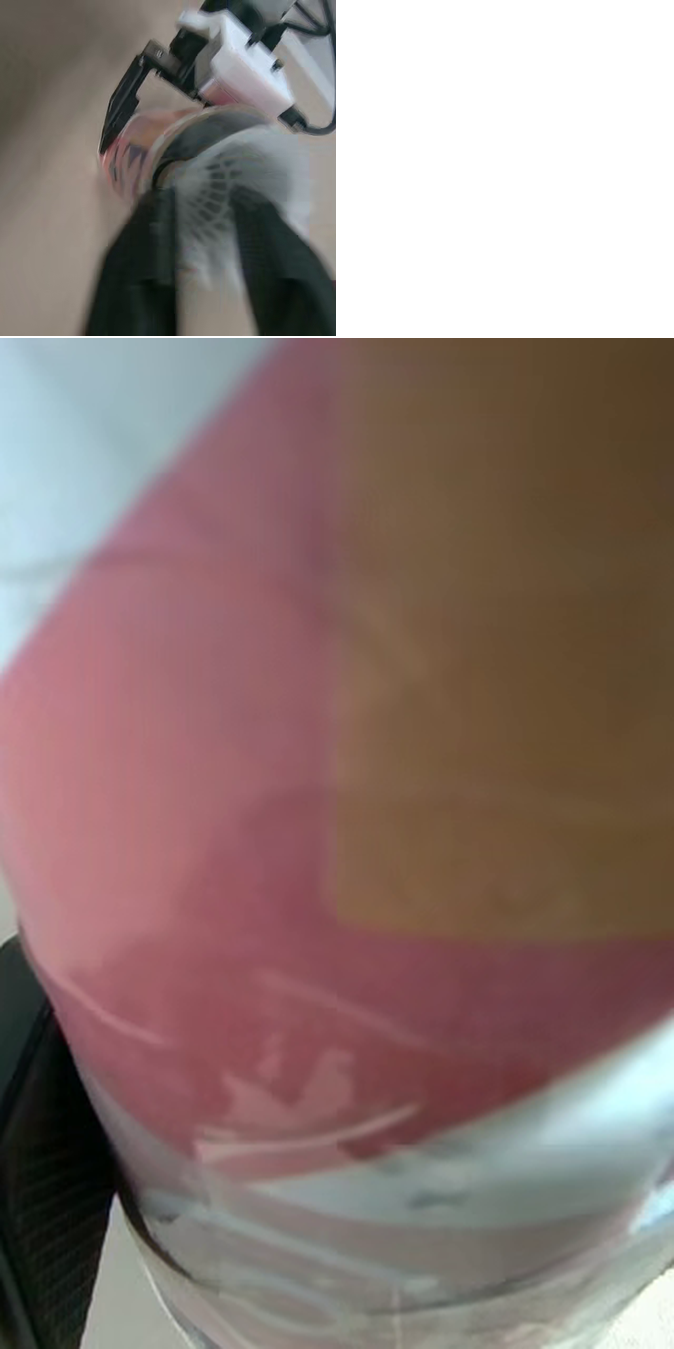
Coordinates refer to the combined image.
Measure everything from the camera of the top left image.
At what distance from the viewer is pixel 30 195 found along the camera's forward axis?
0.622ft

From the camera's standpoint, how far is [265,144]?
0.10 metres

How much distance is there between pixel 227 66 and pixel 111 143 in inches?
4.15

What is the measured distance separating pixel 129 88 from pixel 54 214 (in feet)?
0.34

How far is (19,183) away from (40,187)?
0.01 m

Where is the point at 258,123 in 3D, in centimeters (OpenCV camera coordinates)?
(3.8, -1.9, 11.5)

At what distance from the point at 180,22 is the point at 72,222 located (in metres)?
0.16

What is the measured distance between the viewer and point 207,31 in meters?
0.17

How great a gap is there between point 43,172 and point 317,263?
18.6cm

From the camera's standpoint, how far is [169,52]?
18.2 centimetres

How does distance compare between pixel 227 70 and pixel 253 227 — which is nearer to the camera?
pixel 253 227

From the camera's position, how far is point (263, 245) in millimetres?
69

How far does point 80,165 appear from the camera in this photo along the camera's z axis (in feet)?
0.72

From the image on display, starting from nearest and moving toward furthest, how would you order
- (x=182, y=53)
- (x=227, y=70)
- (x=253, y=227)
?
(x=253, y=227)
(x=227, y=70)
(x=182, y=53)

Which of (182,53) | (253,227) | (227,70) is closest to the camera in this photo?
(253,227)

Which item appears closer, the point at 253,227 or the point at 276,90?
the point at 253,227

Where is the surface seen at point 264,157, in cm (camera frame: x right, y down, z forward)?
(3.8, -0.4, 10.5)

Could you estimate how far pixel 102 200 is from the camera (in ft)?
0.73

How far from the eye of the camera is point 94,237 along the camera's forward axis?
0.21 m

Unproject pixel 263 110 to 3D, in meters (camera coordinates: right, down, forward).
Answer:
(0.047, -0.028, 0.133)

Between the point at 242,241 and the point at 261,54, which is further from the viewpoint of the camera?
the point at 261,54

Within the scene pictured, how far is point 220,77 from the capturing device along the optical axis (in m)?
0.12

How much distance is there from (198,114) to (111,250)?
2.71 inches
